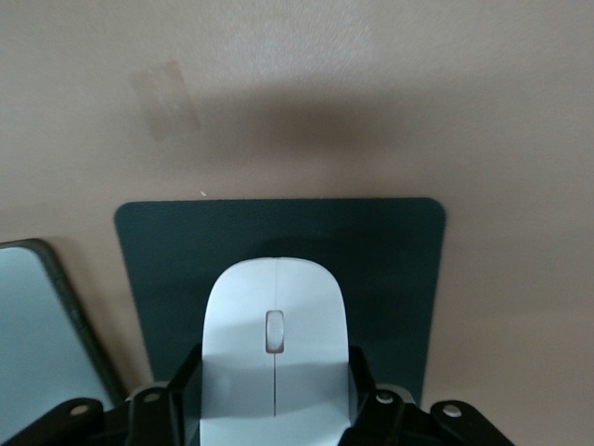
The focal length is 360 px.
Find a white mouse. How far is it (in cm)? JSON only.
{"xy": [276, 335], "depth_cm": 14.2}
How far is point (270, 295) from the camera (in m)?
0.147
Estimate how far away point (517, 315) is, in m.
0.189
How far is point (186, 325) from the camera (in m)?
0.198
